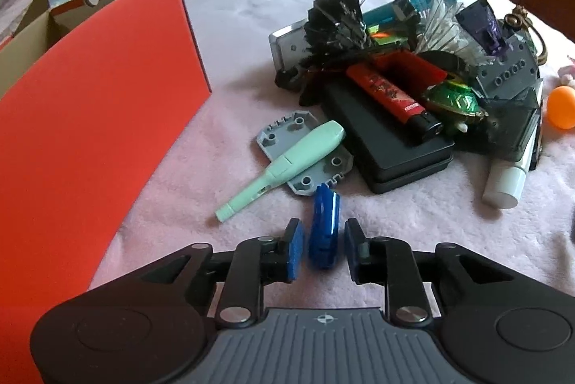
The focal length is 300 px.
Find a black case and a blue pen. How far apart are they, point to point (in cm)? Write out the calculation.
Black case: at (388, 159), depth ~ 17.7 cm
Blue pen: at (323, 235), depth ~ 15.4 cm
Gap in the image plane ~ 5.5 cm
Depth gap = 17.7 - 15.4 = 2.3 cm
Total distance = sqrt(gap in the image plane**2 + depth gap**2) = sqrt(5.5**2 + 2.3**2) = 6.0 cm
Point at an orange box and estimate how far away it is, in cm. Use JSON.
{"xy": [90, 121], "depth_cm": 13.3}
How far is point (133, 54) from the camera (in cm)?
15.5
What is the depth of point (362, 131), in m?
0.192
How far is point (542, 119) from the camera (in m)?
0.236
